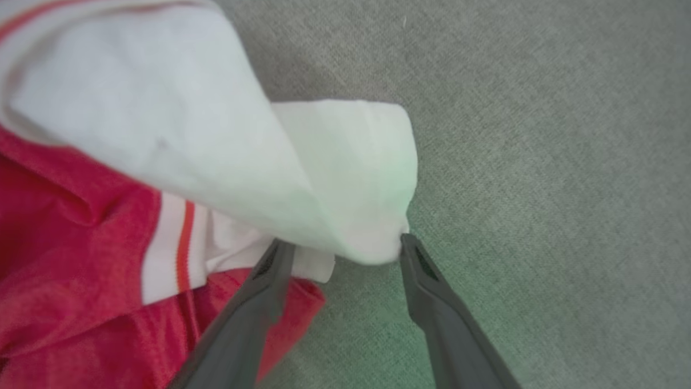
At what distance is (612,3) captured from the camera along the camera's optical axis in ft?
0.44

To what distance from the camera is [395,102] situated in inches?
4.86

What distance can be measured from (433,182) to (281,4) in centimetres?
10.4

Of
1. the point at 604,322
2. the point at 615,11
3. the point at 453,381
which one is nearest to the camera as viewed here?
the point at 453,381

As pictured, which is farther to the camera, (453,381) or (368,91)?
(368,91)

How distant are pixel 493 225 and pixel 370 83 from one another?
0.08 meters

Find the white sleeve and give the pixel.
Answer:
(343, 175)

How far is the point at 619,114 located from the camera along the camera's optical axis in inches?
4.87

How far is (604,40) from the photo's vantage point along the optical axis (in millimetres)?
129

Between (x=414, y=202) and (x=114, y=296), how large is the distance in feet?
0.38

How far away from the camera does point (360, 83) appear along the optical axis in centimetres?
12.5

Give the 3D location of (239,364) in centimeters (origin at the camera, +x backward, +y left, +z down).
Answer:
(-6.0, 2.4, 3.8)

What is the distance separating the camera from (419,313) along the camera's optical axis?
81 millimetres

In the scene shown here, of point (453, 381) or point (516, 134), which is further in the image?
point (516, 134)

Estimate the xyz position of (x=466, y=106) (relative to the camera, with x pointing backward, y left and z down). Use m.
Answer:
(-0.123, -0.052, -0.038)

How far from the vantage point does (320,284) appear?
117mm

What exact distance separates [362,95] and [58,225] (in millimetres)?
127

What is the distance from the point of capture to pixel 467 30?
127mm
